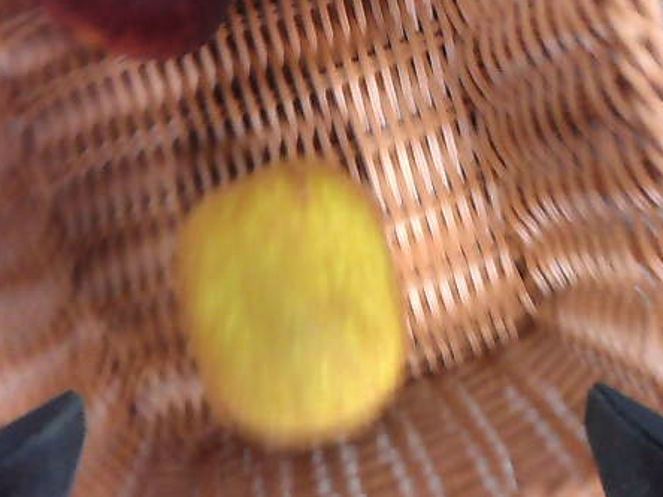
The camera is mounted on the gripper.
The left-right offset of the yellowish fruit at pixel column 290, row 302 with respect to the end effector is 0.5in left.
Measured along the approach axis, the fingertips are short of the yellowish fruit at pixel column 290, row 302 by 1.9in.
